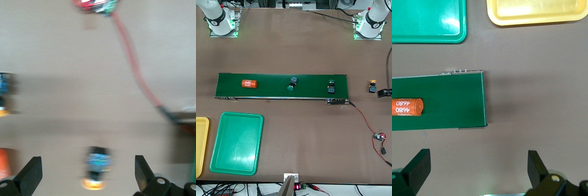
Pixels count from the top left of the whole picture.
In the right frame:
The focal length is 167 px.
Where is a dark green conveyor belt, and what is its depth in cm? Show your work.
Position in the image: (438, 97)
Edges: (418, 76), (420, 129)
Size in pixels = sqrt((420 - 418)**2 + (129 - 76)**2) = 53 px
Actual size ~ 14.8 cm
Distance = focal length * actual size / size in pixels = 167 * 14.8 / 53 = 46.6 cm
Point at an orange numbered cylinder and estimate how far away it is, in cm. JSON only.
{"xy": [403, 107], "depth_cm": 41.5}
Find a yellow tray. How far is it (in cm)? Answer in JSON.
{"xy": [538, 7], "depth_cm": 44.3}
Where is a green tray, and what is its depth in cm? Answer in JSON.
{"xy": [417, 16], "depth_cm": 45.1}
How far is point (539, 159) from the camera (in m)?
0.129
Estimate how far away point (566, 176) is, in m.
0.583
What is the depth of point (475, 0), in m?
0.440
